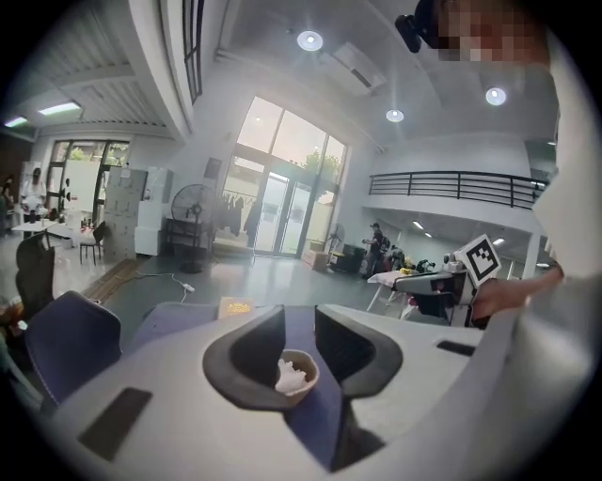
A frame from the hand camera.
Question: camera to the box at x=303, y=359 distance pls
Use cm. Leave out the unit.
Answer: 35.6

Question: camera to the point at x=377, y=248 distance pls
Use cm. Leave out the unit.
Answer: 403.7

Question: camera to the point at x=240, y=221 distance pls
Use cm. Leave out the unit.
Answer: 298.1

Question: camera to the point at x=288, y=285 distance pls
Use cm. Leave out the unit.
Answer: 260.4

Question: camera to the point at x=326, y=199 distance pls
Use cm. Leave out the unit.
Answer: 449.1

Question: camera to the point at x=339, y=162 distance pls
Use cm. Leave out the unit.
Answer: 443.4

